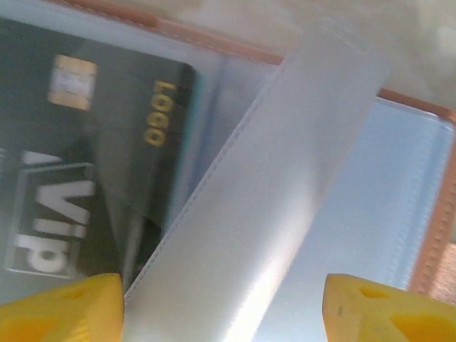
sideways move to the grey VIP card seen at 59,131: 3.9 cm to the left
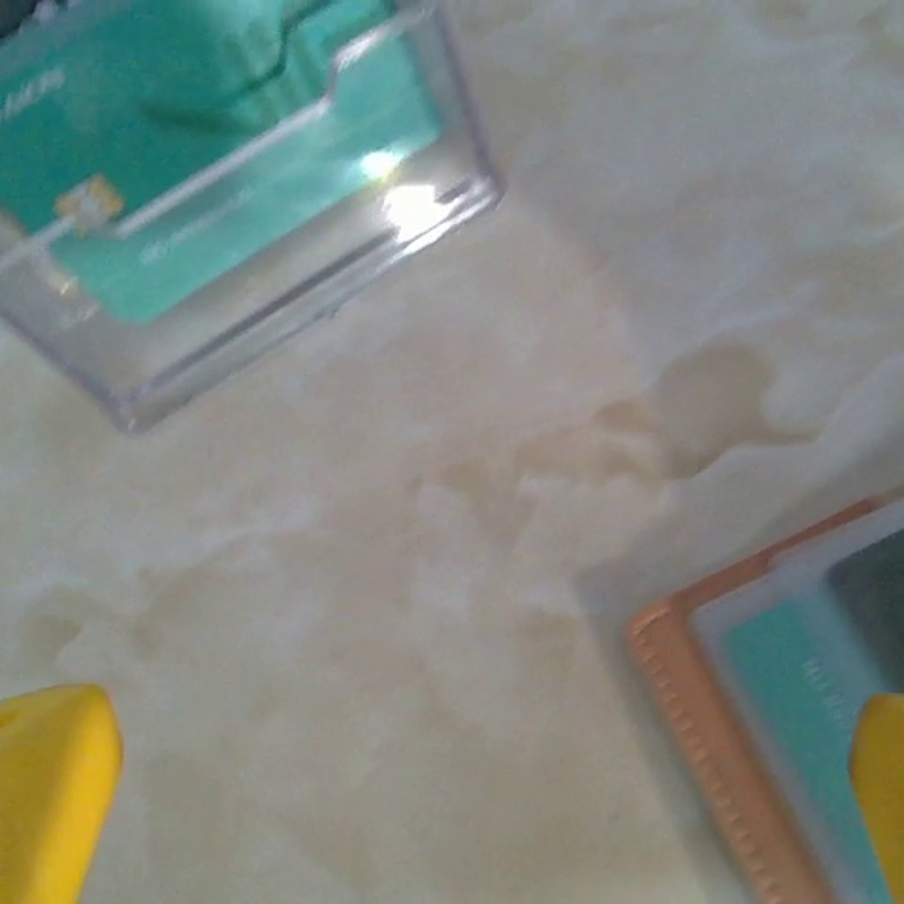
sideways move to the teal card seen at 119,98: 7.0 cm to the left
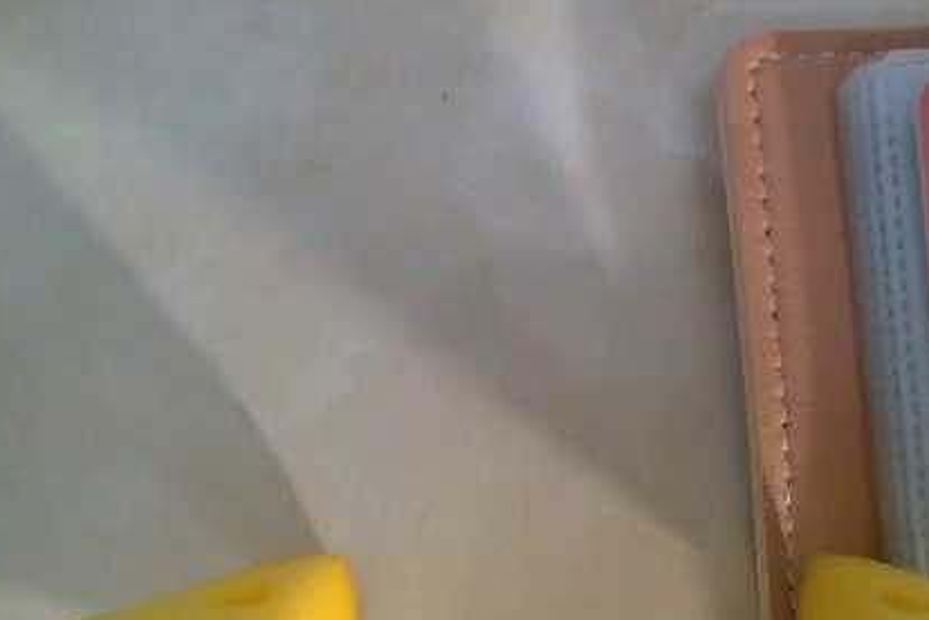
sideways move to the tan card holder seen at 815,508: 2.6 cm to the right
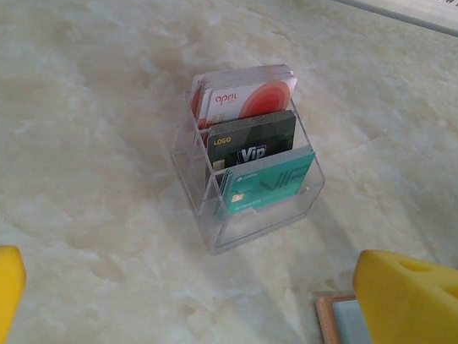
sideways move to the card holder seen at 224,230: 2.6 cm to the right
